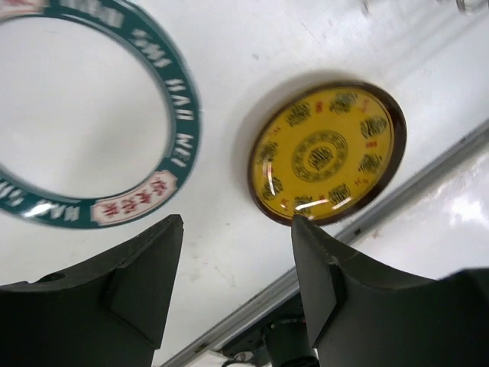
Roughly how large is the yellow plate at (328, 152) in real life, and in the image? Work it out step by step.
True size ≈ 14.9 cm
Opposite edges: (266, 214), (386, 94)
Size in pixels = √((386 - 266)² + (214 - 94)²) = 170 px
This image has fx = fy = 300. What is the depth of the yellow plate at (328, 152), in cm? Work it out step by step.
Distance from the camera = focal length × true size / size in pixels = 300 × 14.9 / 170 = 26.3 cm
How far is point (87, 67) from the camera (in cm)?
19.7
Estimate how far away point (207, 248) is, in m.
0.32
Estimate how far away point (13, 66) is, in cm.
18.8
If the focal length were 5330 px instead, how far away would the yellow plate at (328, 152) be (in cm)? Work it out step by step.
Distance from the camera = focal length × true size / size in pixels = 5330 × 14.9 / 170 = 467.2 cm
